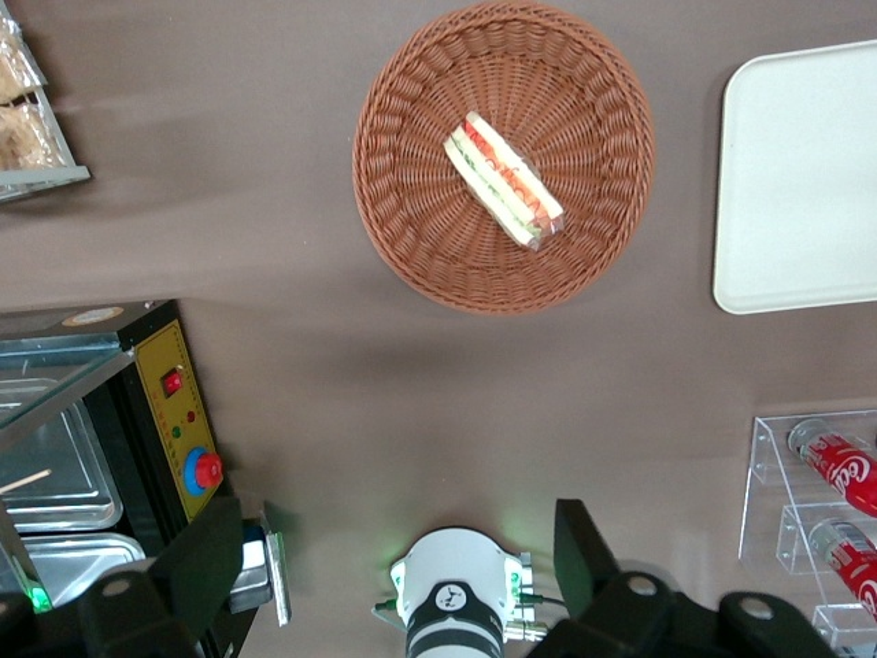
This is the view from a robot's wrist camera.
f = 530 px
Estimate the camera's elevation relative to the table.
23.6 inches.
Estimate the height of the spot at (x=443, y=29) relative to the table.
2.2 inches.
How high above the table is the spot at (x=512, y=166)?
3.5 inches.
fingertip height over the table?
18.4 inches.
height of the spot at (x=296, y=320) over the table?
0.0 inches.
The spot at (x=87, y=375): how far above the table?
7.3 inches.
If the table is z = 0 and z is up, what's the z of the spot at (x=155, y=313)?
2.0 inches.
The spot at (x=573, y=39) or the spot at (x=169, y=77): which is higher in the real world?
The spot at (x=573, y=39).
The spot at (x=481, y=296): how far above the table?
1.7 inches.
